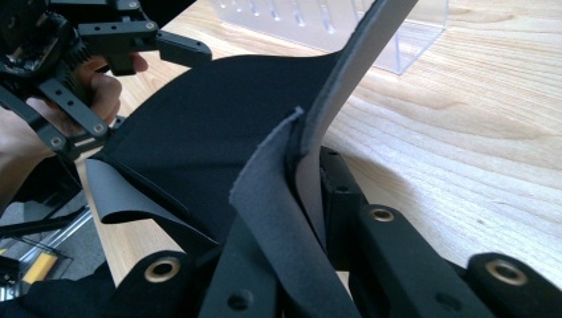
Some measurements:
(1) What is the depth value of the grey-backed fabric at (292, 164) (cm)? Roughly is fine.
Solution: 6
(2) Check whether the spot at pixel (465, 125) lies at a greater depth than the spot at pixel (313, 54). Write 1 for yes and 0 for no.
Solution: 0
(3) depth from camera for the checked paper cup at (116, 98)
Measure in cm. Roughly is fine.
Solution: Checked paper cup not visible.
